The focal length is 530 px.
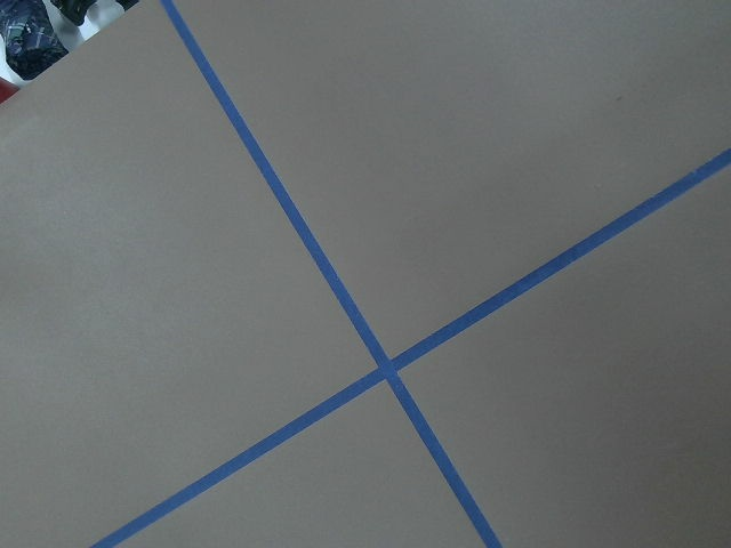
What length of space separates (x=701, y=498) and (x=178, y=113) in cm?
50.2

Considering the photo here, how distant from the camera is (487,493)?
0.388m

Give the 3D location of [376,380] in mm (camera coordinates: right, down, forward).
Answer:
(8, 80, 410)

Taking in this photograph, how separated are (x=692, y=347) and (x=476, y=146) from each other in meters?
0.213

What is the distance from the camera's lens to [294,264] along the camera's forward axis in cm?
43.0

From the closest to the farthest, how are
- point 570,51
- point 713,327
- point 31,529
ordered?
point 713,327 → point 570,51 → point 31,529

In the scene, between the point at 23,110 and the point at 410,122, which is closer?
the point at 410,122

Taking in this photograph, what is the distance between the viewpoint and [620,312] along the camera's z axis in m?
0.385

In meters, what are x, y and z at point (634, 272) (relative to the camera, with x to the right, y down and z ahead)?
(0.195, -0.004, 0.386)

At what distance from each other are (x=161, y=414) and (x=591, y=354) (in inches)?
13.38

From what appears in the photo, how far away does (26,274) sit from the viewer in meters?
0.471

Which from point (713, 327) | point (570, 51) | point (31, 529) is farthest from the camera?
point (31, 529)

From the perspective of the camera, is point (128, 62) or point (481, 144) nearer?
point (481, 144)

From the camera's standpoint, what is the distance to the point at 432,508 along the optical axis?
393mm

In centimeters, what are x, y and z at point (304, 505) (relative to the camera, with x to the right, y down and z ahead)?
(-4.7, 17.6, 40.9)

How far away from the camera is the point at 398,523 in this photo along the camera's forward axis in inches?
15.60

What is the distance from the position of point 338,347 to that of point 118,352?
19.1 centimetres

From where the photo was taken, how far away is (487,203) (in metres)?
0.409

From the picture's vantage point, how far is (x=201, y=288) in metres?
0.442

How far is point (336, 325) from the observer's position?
0.419 m

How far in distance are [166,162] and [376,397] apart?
26.8cm

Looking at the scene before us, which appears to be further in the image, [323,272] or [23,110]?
[23,110]

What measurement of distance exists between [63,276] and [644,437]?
484 millimetres
